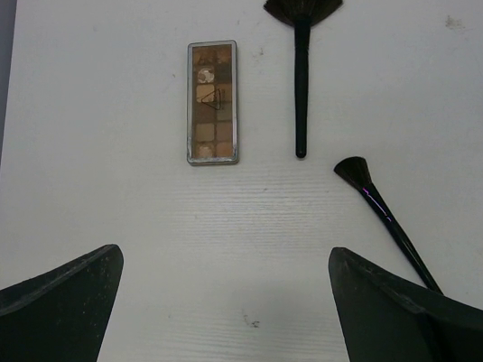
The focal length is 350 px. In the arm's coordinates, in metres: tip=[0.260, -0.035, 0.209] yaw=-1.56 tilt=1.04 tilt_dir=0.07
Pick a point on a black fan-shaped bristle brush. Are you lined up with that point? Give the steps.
Black fan-shaped bristle brush: at (301, 8)
Where the gripper would land if lowered straight down: (250, 261)
Offset right in the image: about 0.053 m
Offset up in the image: about 0.261 m
Image right, in the arm's axes = (cos(yaw), sin(yaw)) = (cos(-1.56), sin(-1.56)) = (0.011, -1.000)
Image up, in the arm's axes = (-sin(yaw), cos(yaw)) = (1.000, 0.011)
Move = offset right * image right + offset up * image up = 0.053 * (0.011, -1.000) + 0.261 * (1.000, 0.011) = (0.262, -0.050) m
Goal = tip + move = (0.260, -0.035) + (0.262, -0.050) = (0.522, -0.085) m
Distance to move = sqrt(0.262^2 + (-0.050)^2) = 0.267 m
Lined up (within 0.02 m)? 0.267 >= 0.02, so no
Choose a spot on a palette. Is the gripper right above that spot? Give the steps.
Palette: at (212, 91)
Where the gripper would land if lowered straight down: (250, 261)
Offset right in the image: about -0.040 m
Offset up in the image: about 0.174 m
Image right, in the arm's axes = (cos(yaw), sin(yaw)) = (cos(-1.56), sin(-1.56)) = (0.011, -1.000)
Image up, in the arm's axes = (-sin(yaw), cos(yaw)) = (1.000, 0.011)
Move = offset right * image right + offset up * image up = -0.040 * (0.011, -1.000) + 0.174 * (1.000, 0.011) = (0.174, 0.042) m
Goal = tip + move = (0.260, -0.035) + (0.174, 0.042) = (0.434, 0.007) m
Distance to move = sqrt(0.174^2 + 0.042^2) = 0.179 m
Lined up (within 0.02 m)? 0.179 >= 0.02, so no
